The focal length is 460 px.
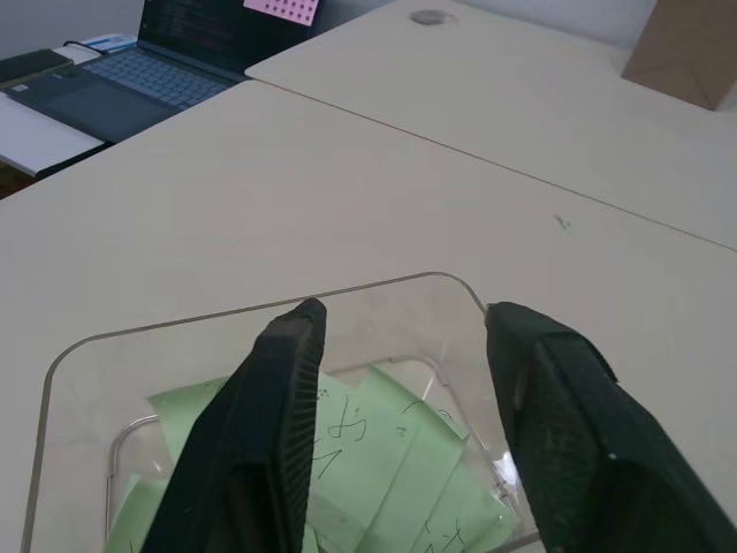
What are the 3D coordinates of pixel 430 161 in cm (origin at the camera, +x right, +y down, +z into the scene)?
(5.1, -9.9, 38.1)

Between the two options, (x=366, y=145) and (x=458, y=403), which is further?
(x=366, y=145)

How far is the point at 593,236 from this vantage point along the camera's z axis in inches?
12.94

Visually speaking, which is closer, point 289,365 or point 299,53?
point 289,365

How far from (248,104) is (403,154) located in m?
0.162

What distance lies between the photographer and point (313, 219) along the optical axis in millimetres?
310

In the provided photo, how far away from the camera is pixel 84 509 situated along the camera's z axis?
0.547 ft

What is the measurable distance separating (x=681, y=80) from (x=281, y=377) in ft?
1.998

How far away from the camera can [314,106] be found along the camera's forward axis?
435 mm

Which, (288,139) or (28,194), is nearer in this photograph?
(28,194)

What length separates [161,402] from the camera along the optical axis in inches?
7.64

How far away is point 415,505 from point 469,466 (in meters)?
0.036

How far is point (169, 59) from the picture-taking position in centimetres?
74.5

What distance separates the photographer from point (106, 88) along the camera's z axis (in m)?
0.643

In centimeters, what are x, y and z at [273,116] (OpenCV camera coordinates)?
(-8.7, -14.9, 41.3)

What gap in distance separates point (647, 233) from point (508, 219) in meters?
0.108

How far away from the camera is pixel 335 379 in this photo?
0.697 ft
